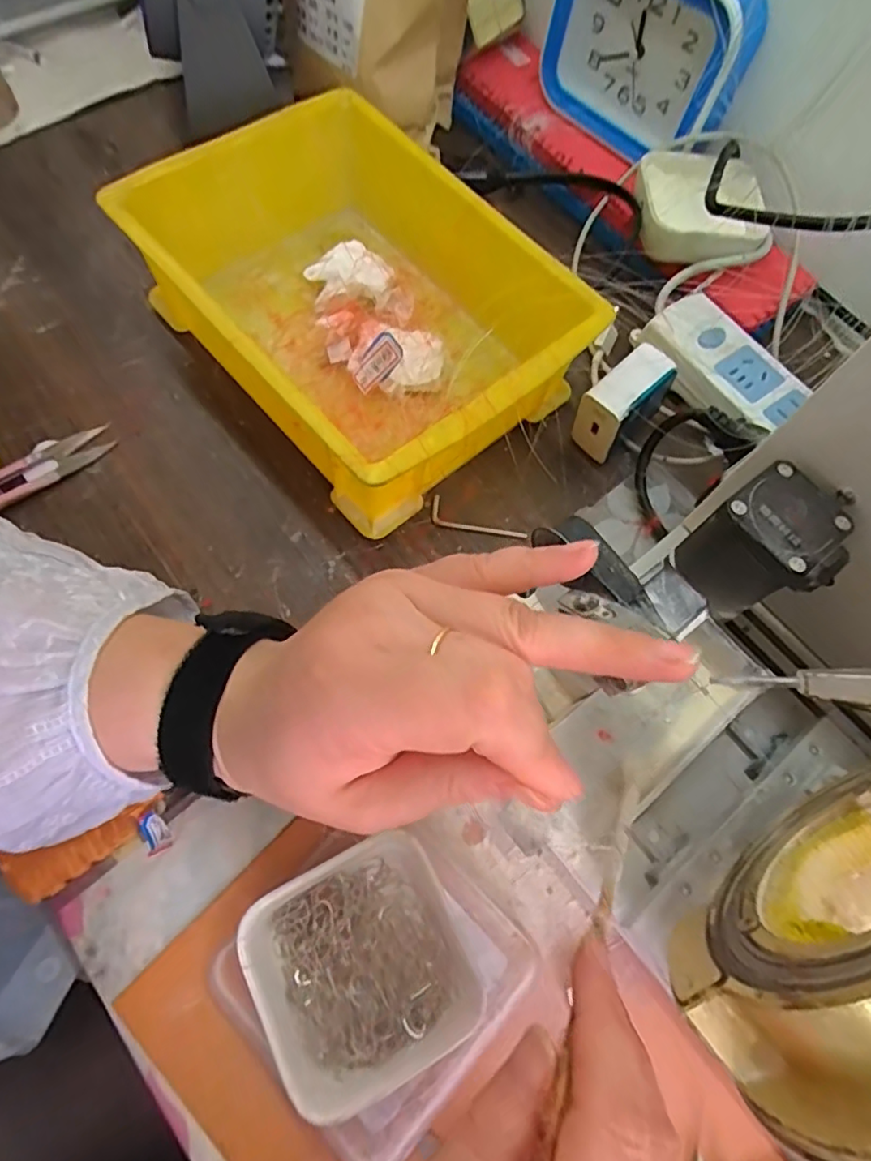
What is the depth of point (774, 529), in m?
0.23
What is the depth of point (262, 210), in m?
0.32
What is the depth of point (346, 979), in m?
0.23
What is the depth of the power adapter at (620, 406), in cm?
35.2
